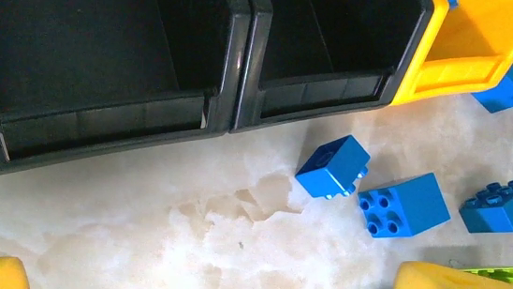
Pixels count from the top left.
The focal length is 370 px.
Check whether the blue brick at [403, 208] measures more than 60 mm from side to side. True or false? False.
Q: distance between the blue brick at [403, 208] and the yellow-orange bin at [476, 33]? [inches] About 6.7 in.
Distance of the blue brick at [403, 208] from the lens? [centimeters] About 22.1 cm.
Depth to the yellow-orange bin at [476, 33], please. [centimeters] About 28.7 cm.
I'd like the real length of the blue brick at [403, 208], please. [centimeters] About 4.9 cm.
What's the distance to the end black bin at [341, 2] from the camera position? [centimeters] About 25.1 cm.
